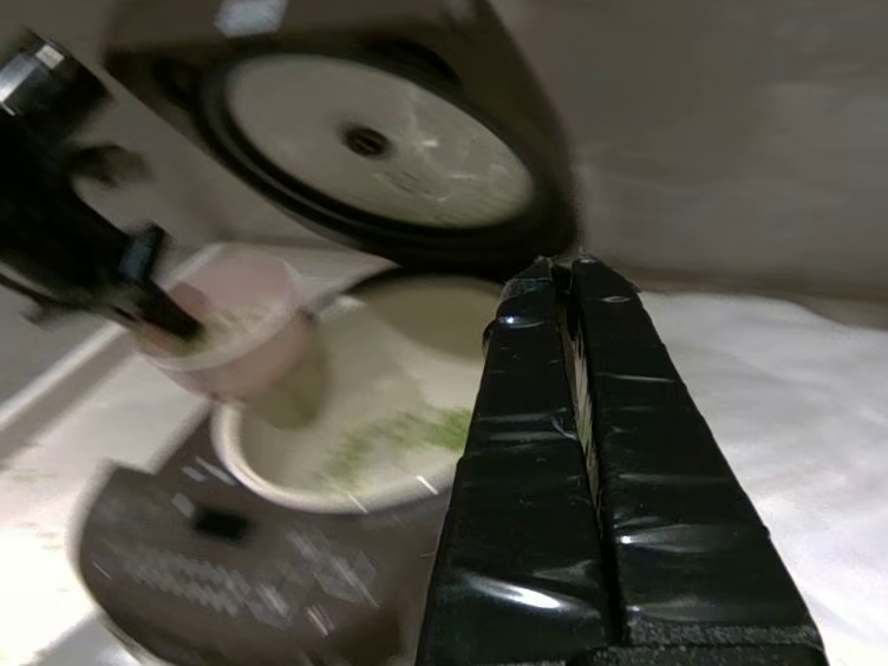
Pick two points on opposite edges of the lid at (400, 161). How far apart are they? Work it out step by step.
Physical size ~ 27.0 cm
Edge pixels: (196, 89), (572, 223)
Apparent size = sqrt((572 - 196)**2 + (223 - 89)**2) = 399 px
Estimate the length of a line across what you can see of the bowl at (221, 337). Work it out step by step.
Physical size ~ 11.4 cm
Edge pixels: (177, 382), (291, 268)
Apparent size = sqrt((291 - 177)**2 + (382 - 268)**2) = 161 px
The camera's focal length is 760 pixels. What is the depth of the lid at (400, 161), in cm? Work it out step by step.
Depth = focal length * physical size / apparent size = 760 * 27.0 / 399 = 51.4 cm
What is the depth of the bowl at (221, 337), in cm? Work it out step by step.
Depth = focal length * physical size / apparent size = 760 * 11.4 / 161 = 53.8 cm
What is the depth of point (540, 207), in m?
0.551
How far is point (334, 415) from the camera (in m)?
0.642
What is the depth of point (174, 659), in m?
0.390
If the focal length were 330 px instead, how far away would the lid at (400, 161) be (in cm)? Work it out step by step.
Depth = focal length * physical size / apparent size = 330 * 27.0 / 399 = 22.3 cm
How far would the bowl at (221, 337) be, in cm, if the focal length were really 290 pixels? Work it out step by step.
Depth = focal length * physical size / apparent size = 290 * 11.4 / 161 = 20.5 cm
